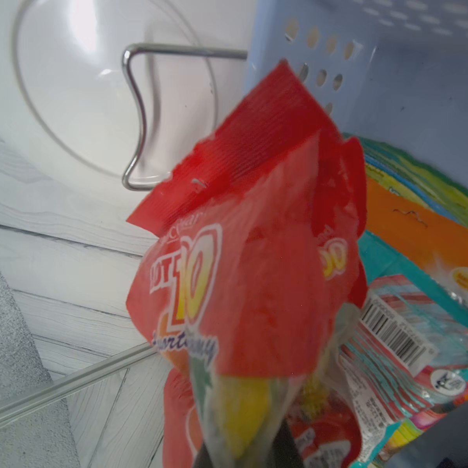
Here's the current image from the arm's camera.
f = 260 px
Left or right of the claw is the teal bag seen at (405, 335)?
right
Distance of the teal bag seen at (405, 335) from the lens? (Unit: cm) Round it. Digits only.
13
